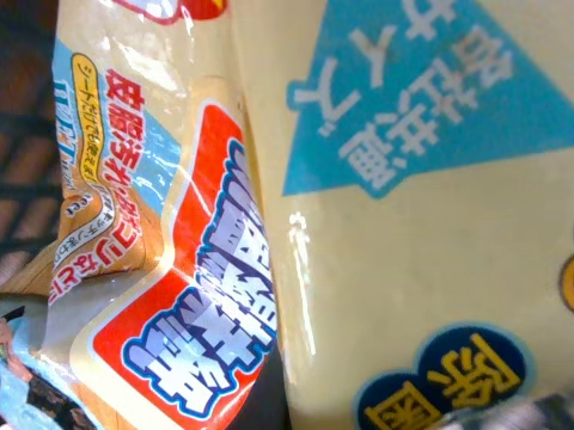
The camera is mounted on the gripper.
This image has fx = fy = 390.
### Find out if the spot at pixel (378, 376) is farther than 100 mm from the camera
No.

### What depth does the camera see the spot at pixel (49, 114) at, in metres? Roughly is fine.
Approx. 0.18 m.

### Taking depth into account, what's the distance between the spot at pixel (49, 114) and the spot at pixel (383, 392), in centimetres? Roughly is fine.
Approx. 18 cm.

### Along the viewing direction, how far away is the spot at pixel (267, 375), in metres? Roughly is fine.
Approx. 0.07 m.

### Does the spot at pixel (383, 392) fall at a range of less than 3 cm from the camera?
No.

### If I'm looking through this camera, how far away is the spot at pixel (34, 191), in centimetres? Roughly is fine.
Approx. 20 cm.

